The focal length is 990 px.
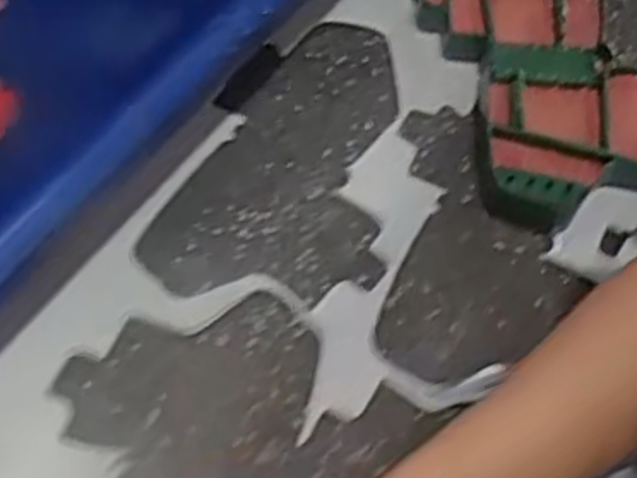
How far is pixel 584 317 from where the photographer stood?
483 millimetres

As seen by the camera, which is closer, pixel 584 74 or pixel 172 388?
pixel 172 388

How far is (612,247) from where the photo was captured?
773 mm

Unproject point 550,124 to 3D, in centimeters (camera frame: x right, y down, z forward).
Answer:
(18.7, -9.2, 79.0)

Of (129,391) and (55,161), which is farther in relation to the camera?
(129,391)

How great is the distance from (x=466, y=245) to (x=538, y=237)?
5.7 centimetres

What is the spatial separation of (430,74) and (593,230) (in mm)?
194

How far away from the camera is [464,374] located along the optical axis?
69.1cm

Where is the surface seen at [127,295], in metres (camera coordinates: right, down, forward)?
(-0.134, 0.040, 0.696)

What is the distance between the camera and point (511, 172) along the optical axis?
74.9 cm

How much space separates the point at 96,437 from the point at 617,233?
1.388 ft

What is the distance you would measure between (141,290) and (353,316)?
0.153 meters

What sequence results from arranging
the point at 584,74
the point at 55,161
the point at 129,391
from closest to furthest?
the point at 55,161 < the point at 129,391 < the point at 584,74

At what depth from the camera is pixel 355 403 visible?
0.675 meters

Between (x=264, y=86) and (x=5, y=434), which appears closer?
(x=5, y=434)

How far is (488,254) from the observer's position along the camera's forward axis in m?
0.751

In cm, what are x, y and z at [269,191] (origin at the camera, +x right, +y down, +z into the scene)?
(-3.8, -3.7, 76.1)

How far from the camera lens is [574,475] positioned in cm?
45.9

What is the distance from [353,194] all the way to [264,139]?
0.088 meters

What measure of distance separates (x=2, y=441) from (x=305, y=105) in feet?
1.177

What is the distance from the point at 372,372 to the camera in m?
0.688

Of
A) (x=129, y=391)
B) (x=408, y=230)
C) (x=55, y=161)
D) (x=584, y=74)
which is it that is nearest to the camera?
(x=55, y=161)

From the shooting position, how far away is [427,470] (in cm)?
45.2
